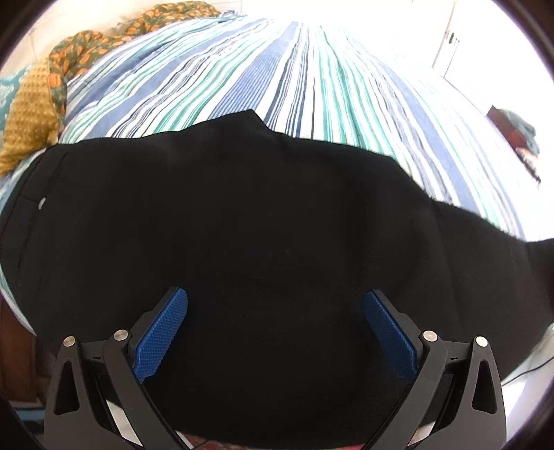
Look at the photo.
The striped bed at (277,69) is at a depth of 308 millimeters.
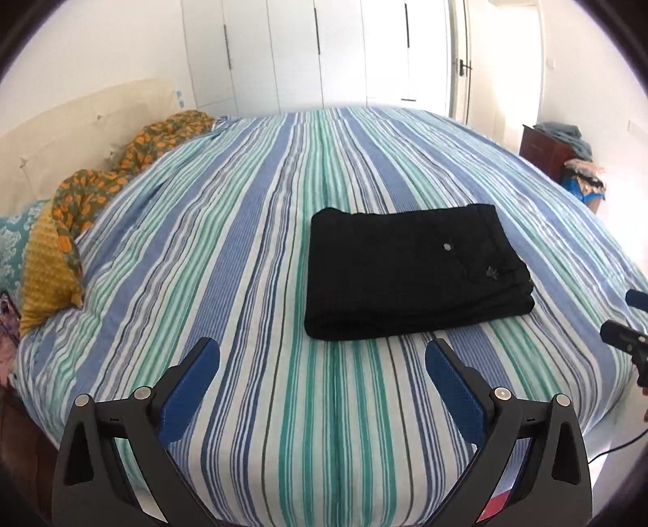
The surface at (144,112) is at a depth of 849 millimeters.
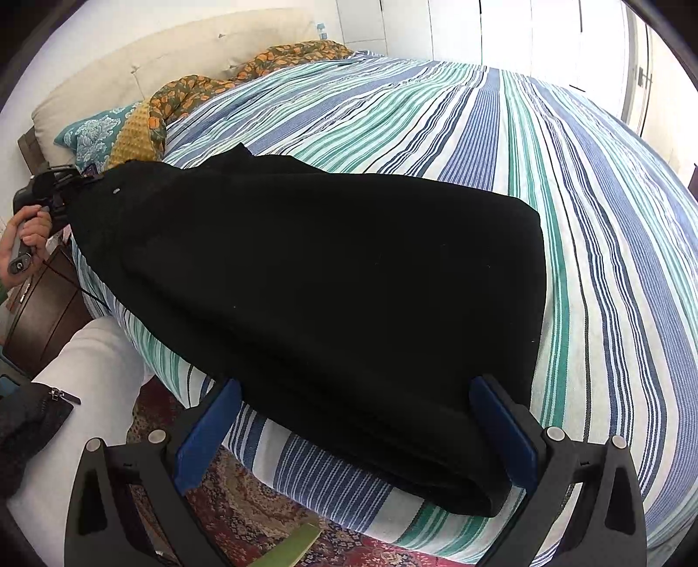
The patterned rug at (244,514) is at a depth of 429 millimeters.
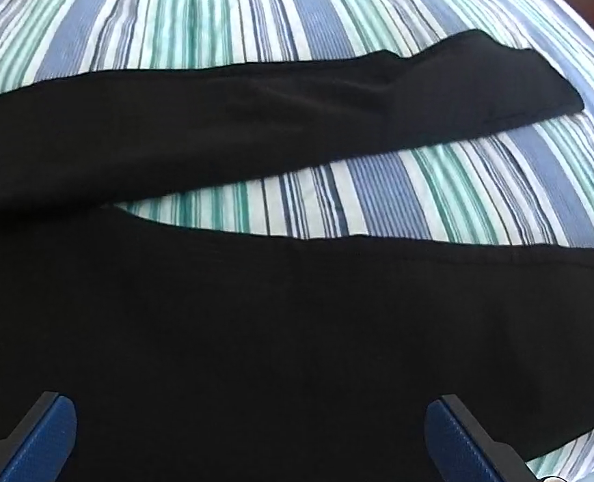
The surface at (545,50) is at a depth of 554 millimeters.
